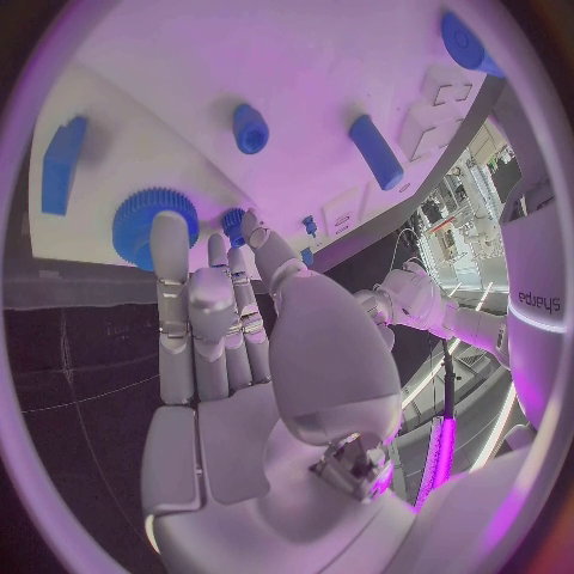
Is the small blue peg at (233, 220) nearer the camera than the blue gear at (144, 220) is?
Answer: no
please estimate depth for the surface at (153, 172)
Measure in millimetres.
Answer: 61 mm
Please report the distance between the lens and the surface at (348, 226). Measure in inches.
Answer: 10.5 in
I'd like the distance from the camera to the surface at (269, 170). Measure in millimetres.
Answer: 88 mm
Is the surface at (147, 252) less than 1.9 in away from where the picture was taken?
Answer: no
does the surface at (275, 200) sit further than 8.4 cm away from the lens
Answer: yes
